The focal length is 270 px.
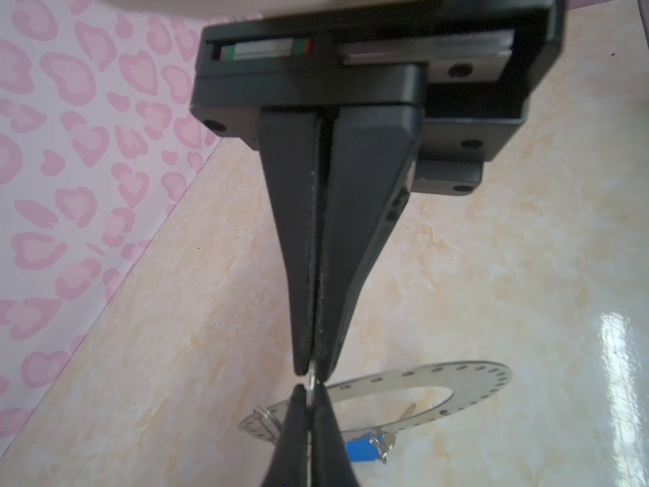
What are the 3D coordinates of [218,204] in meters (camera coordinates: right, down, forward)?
(-0.206, -0.070, 0.510)

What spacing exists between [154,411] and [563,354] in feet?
1.408

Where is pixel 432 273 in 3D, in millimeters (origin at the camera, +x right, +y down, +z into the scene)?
(115, 30, 304)

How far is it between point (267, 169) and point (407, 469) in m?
0.254

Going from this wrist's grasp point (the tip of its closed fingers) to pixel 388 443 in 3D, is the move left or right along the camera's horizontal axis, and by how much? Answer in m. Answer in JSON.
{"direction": "right", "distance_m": 0.060}

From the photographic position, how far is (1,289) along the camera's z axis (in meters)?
0.372

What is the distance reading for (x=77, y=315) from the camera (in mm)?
456

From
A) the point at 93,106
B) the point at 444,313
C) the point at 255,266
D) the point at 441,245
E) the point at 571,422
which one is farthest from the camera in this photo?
the point at 93,106

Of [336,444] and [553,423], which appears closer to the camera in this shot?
[336,444]

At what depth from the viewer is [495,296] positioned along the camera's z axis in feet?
0.892

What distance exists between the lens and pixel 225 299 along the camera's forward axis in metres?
0.381

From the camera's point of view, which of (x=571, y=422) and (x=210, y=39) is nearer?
(x=210, y=39)

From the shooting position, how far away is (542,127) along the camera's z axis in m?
0.356

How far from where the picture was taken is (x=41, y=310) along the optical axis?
41.5 centimetres

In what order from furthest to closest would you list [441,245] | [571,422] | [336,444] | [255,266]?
1. [255,266]
2. [441,245]
3. [571,422]
4. [336,444]

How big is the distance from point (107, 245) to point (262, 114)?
0.566 m

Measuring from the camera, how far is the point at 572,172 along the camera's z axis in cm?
31.3

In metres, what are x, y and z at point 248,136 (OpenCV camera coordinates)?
(-0.028, -0.036, 0.097)

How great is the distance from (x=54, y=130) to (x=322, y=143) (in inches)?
22.07

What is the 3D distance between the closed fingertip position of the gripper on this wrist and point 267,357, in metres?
0.240

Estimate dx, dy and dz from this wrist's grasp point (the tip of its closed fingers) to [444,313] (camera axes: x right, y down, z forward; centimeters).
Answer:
(12.4, 1.4, 18.4)

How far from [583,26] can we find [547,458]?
537 millimetres

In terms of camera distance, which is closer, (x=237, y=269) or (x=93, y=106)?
(x=237, y=269)

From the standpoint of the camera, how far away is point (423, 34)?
7.1 cm

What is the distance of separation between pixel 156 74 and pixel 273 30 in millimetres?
618

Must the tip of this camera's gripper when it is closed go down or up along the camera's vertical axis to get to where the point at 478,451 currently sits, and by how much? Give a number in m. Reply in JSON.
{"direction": "down", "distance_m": 0.099}

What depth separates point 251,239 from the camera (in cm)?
42.7
